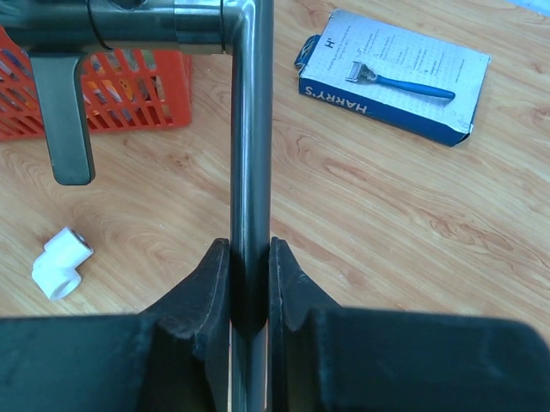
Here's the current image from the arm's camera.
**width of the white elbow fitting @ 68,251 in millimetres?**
57 millimeters

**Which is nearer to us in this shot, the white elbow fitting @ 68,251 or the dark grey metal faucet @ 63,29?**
the dark grey metal faucet

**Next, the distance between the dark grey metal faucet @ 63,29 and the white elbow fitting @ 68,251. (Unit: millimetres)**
283 millimeters

